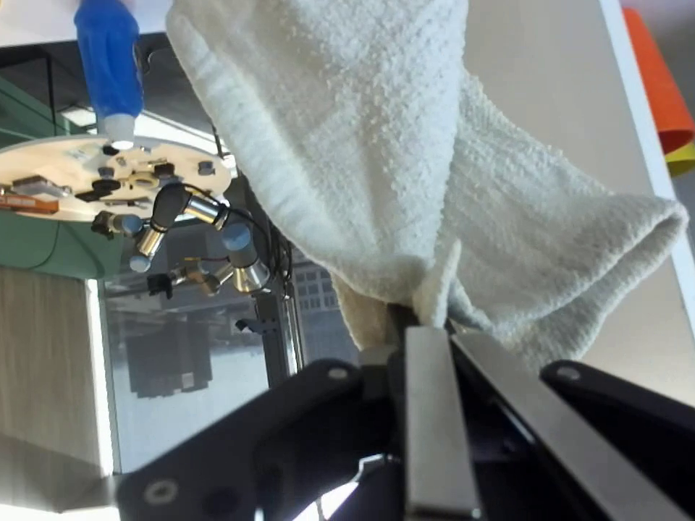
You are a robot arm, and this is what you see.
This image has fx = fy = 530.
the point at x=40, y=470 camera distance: 3.032 meters.
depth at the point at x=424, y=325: 0.152 meters.
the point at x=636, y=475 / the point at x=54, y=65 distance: 2.816 meters.
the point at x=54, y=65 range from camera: 2.359 meters.
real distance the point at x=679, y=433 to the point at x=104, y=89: 0.463 meters.
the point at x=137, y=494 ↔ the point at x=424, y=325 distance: 0.093 meters.
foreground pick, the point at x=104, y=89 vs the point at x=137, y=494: The point at x=137, y=494.
